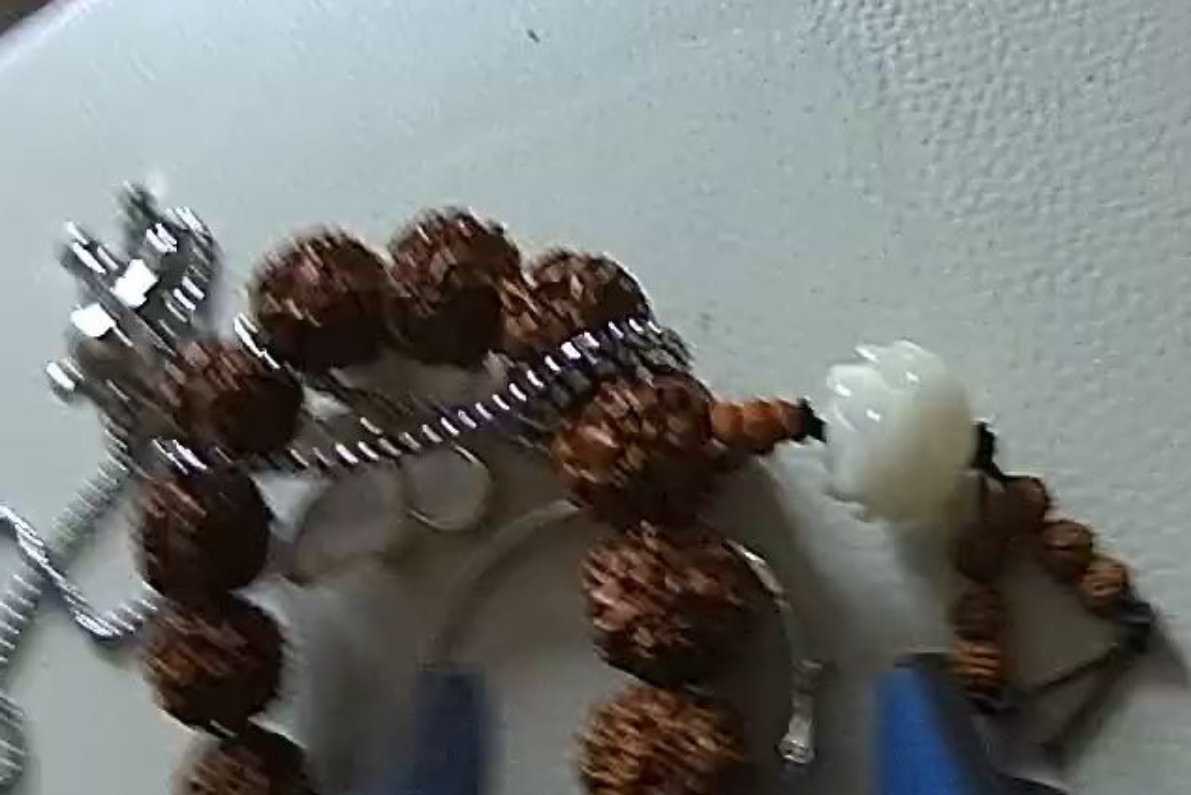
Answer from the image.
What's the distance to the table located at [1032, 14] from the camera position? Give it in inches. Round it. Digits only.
5

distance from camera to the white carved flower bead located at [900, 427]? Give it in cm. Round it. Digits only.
11

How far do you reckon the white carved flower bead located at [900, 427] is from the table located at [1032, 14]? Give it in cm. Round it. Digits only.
6

